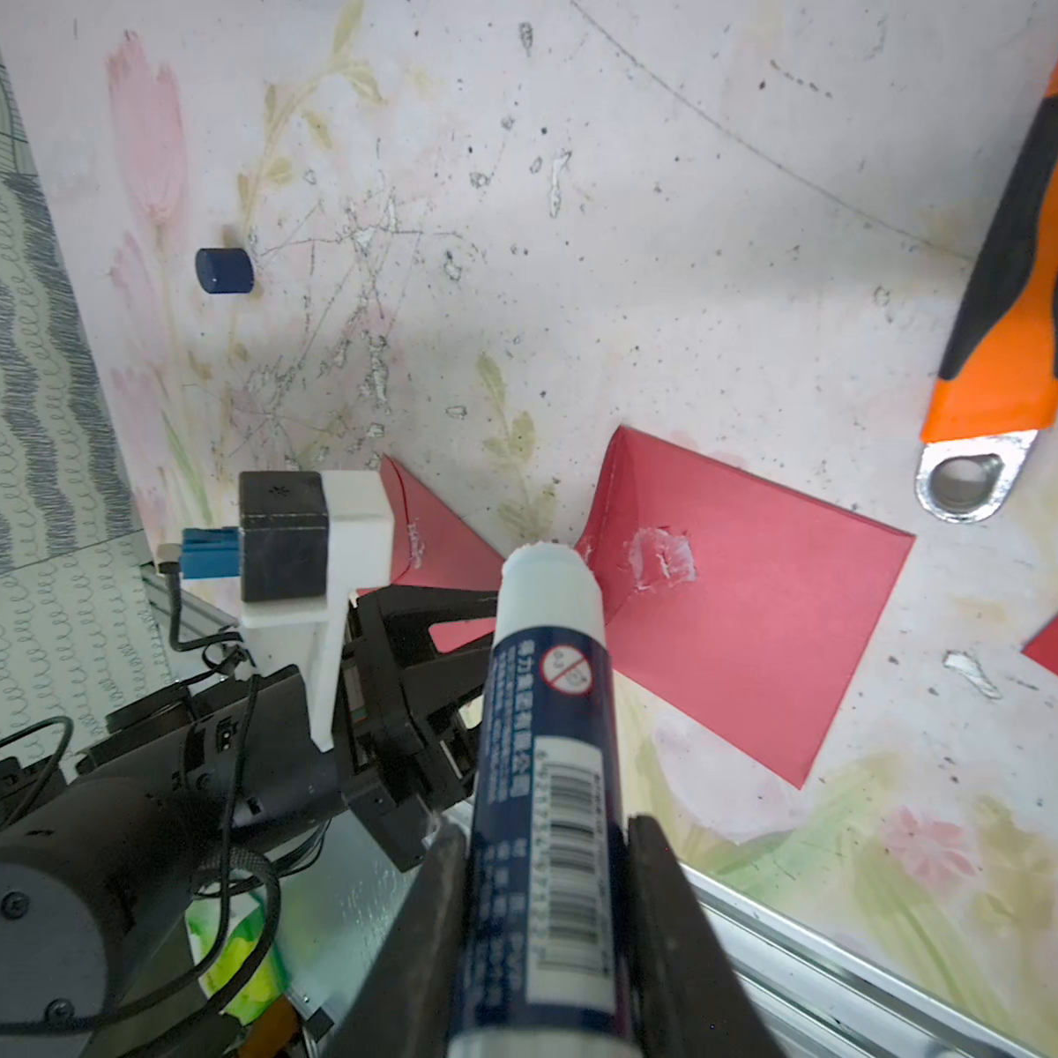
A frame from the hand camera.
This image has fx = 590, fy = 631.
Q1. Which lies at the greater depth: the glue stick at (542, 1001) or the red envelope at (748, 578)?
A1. I think the red envelope.

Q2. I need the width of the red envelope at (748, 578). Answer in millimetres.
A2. My estimate is 119 mm.

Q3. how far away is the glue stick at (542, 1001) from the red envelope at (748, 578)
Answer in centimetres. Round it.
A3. Roughly 19 cm in a straight line.

